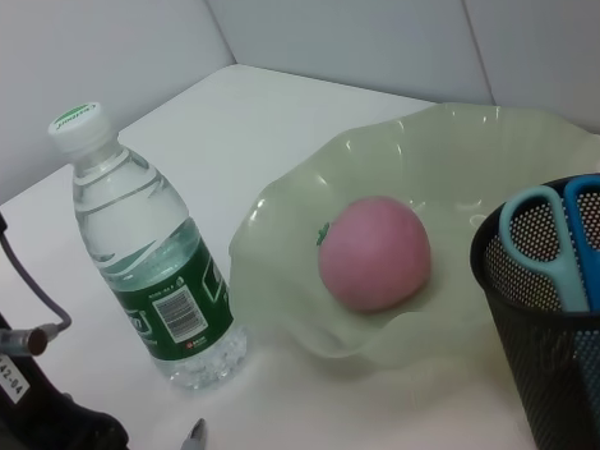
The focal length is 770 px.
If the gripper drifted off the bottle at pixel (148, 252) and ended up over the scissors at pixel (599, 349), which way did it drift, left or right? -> Right
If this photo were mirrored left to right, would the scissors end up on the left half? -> Yes
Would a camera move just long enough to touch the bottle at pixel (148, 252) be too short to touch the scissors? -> No
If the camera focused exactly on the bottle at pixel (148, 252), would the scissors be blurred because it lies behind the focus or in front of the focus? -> In front of the focus
